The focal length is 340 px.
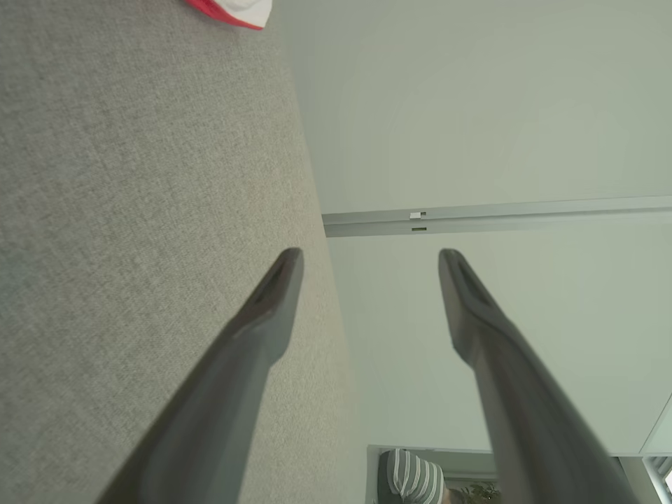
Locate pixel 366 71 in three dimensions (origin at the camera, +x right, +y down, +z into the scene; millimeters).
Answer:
(57, -337, 622)

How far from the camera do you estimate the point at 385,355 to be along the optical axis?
1.044 meters

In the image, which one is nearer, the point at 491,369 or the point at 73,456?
the point at 491,369

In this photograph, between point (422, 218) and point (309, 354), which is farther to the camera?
point (422, 218)

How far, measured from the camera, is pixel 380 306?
94.2cm

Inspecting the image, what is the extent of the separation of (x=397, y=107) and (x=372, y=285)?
0.452 metres

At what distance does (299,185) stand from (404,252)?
1.745 ft

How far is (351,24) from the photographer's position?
58.3 centimetres

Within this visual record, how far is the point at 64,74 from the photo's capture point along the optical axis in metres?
0.127

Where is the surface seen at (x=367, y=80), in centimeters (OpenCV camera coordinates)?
(6.1, -32.3, 62.9)

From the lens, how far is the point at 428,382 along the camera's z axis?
3.459 ft

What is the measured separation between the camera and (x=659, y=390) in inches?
34.24

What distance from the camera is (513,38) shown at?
21.32 inches

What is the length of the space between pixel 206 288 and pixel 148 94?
10.3cm

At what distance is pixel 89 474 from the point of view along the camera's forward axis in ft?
0.452

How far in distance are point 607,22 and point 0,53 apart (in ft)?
2.445

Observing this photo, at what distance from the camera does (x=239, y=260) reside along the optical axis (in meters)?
0.232

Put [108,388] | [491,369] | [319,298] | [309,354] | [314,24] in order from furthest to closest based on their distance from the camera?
[314,24], [319,298], [309,354], [108,388], [491,369]

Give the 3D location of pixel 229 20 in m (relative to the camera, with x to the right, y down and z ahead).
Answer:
(-0.064, -0.138, 0.201)

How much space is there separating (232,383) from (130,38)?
166 millimetres

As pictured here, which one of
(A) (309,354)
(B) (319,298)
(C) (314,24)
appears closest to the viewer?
(A) (309,354)

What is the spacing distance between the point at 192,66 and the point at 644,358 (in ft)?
3.793

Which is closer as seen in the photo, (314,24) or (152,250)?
(152,250)
